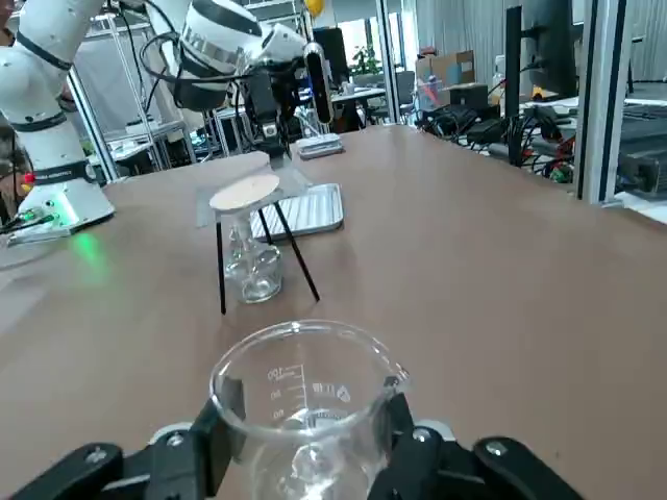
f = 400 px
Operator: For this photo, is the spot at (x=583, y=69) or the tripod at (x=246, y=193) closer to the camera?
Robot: the tripod at (x=246, y=193)
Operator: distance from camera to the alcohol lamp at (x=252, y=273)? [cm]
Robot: about 48.0 cm
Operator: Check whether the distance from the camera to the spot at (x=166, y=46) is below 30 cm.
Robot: no
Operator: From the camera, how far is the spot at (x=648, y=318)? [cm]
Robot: about 35.0 cm
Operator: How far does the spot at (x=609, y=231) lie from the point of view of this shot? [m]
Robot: about 0.504 m
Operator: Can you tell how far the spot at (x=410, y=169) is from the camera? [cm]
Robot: about 95.3 cm
